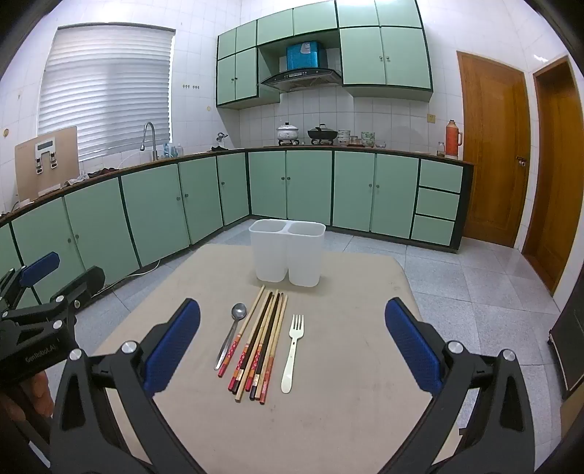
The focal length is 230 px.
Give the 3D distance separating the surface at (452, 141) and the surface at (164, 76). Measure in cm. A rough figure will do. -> 275 centimetres
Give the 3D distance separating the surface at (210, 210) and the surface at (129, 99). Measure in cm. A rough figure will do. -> 137 centimetres
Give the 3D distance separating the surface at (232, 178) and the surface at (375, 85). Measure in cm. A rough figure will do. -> 159 centimetres
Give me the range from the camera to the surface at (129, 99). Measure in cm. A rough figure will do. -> 131 centimetres
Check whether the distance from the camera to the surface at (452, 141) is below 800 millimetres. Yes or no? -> no
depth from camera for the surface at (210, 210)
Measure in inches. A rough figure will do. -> 74 inches
